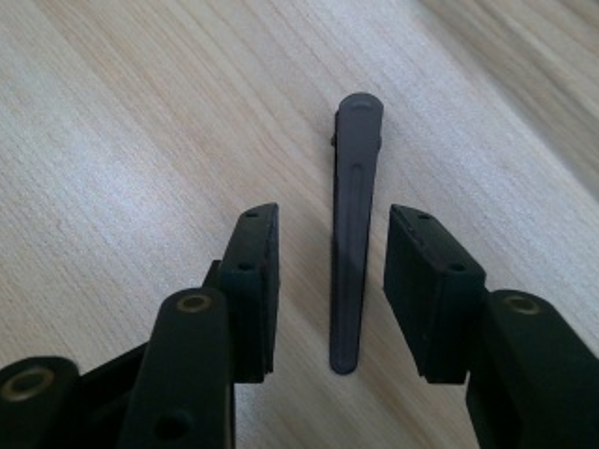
Along the camera's viewing axis, the slim dark hair clip seen at column 350, row 232 is 0.117 m out.
Point column 249, row 255 sits 0.076 m from the camera.
Seen from the camera, point column 476, row 130 lies at a depth of 0.123 m.
Point column 341, row 358 appears at a camera distance of 0.116 m.
